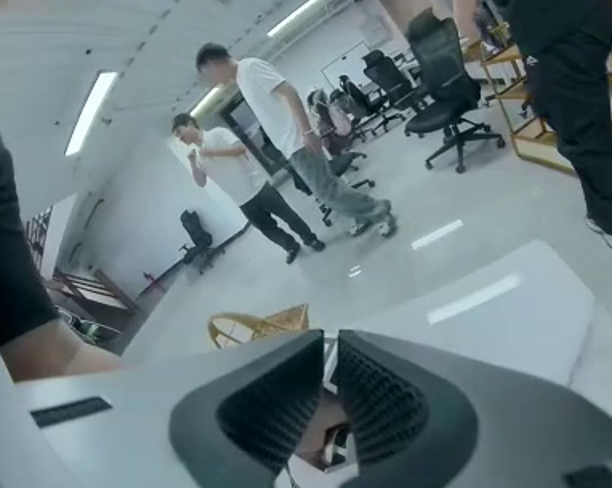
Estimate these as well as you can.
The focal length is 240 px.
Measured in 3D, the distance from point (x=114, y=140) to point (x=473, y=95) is 4.9 m.
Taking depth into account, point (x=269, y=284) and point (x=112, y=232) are 4.5 m apart.
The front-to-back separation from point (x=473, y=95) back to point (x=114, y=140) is 2.0 m.
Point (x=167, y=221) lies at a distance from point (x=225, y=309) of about 2.9 m.
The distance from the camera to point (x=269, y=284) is 2.3 m.
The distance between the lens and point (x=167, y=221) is 4.5 m.
